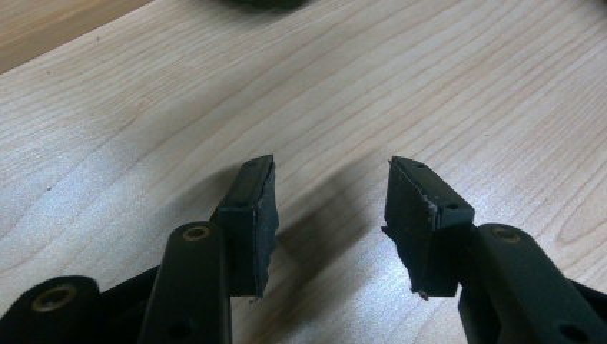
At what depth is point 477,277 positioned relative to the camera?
0.07 meters

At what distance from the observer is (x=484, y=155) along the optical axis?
13.0 cm

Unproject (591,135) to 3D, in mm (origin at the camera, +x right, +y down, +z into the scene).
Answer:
(129, -17, 139)

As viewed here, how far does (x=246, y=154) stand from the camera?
0.389ft

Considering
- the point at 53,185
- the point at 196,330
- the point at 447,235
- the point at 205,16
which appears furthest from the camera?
the point at 205,16

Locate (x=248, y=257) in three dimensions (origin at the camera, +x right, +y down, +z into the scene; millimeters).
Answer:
(-13, 20, 74)

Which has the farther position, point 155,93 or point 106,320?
point 155,93

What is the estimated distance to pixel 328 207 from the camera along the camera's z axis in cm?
11.8

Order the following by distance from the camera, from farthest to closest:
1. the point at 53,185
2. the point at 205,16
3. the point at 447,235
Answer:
the point at 205,16 > the point at 53,185 > the point at 447,235

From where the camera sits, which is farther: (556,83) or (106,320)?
(556,83)

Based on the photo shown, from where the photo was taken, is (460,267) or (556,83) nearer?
(460,267)

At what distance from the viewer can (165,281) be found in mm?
57

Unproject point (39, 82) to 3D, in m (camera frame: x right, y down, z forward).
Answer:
(-0.098, -0.033, 0.115)

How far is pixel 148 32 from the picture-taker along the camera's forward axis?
4.90 inches

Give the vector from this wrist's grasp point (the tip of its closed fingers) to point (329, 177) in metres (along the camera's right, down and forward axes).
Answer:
(0.001, -0.006, 0.007)

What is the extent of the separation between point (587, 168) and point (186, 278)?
16.6 centimetres

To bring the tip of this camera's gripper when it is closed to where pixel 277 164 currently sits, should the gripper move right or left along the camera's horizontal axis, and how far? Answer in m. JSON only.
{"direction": "left", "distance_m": 0.020}

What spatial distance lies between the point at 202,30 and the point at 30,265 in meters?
0.10

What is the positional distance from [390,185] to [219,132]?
6.6 cm

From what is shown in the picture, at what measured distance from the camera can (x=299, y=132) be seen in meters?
0.12

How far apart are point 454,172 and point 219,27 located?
0.11 m

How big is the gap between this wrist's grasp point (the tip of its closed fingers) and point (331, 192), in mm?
6

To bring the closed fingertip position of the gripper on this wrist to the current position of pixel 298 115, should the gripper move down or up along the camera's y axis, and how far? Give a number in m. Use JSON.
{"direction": "up", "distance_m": 0.030}

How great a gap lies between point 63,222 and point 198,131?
5.5cm

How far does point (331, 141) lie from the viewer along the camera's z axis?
124mm

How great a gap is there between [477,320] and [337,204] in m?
0.06

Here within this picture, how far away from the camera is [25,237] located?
10.3cm
